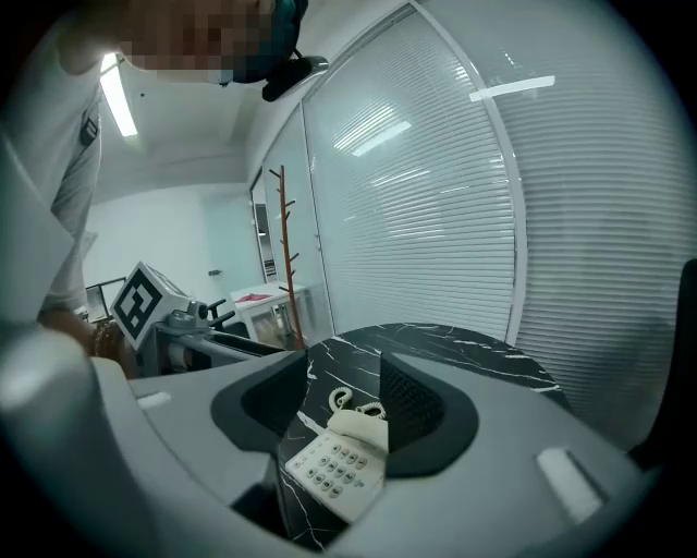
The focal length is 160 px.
> Which is closer to where the photo was taken from, pixel column 422, row 145 or pixel column 246, row 319?
A: pixel column 422, row 145
B: pixel column 246, row 319
A
> Okay, pixel column 276, row 298 versus pixel column 401, row 201: which one's closer to the camera?
A: pixel column 276, row 298
B: pixel column 401, row 201
B
> For this image, is the camera closer to pixel column 233, row 227 or not, when compared with pixel column 274, row 154?
A: Yes
B: No
B
> depth from camera for pixel column 376, row 383
A: 39.3 centimetres
B: 63.8 centimetres
A
> Determine the distance from pixel column 233, row 227 to pixel column 401, row 201.
A: 279.8 centimetres
B: 500.4 centimetres
C: 1599.9 centimetres
D: 894.7 centimetres
A
> Estimate how far pixel column 376, row 383 lies from pixel column 274, row 154 in the physical scene.
A: 204.4 centimetres
B: 120.6 centimetres
A
